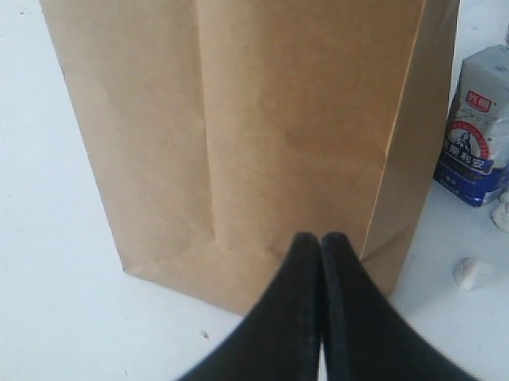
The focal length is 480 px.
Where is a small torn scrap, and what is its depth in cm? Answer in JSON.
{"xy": [472, 271], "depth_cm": 28.5}
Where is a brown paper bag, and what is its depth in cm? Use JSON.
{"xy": [269, 63], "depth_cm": 16.1}
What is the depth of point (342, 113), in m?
0.167
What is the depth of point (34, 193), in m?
0.333
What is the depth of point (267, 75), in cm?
16.4
